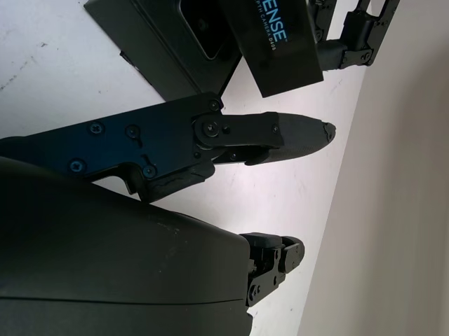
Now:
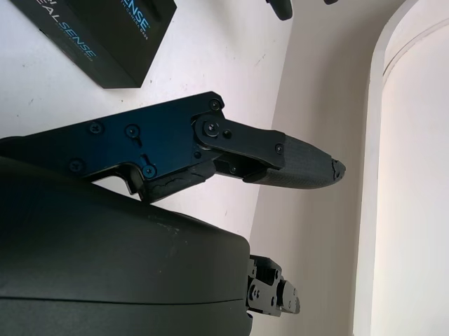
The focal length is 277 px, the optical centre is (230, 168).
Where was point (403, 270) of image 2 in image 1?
out of view
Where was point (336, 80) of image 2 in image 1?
[421, 106]
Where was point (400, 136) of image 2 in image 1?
out of view
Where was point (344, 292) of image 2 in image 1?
out of view
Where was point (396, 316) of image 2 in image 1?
out of view
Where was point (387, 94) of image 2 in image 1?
out of view
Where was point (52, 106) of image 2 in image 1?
hidden
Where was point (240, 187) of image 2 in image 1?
[306, 222]
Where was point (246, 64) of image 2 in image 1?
[322, 88]
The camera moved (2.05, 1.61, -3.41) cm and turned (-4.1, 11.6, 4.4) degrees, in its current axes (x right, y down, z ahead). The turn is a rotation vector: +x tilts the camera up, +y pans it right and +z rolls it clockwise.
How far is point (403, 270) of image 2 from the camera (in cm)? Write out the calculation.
In image 1: out of view, so can't triangulate
Estimated depth ~ 63.6 cm
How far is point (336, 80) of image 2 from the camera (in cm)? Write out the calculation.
In image 1: (421, 106)
Lens distortion: small
Corrected for the turn = (421, 106) rotated by (4.1, -11.6, -4.4) degrees = (345, 81)
Parallax in x = 345 - 336 = 9 px, too small to triangulate
Estimated depth ~ 90.1 cm
